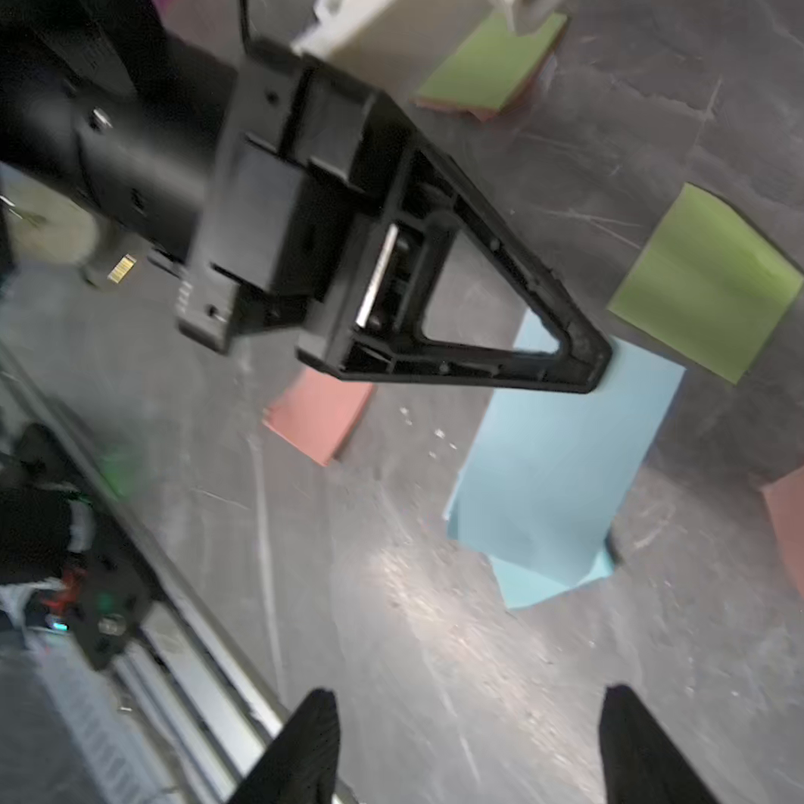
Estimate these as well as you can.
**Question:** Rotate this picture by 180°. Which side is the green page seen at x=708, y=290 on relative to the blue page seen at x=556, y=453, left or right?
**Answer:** left

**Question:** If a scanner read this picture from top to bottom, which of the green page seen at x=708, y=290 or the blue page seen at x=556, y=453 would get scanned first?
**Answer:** the green page

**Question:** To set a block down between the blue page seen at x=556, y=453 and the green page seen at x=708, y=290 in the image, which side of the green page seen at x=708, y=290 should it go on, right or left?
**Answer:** left

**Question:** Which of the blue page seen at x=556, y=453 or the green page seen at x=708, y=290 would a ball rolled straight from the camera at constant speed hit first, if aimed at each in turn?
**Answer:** the blue page

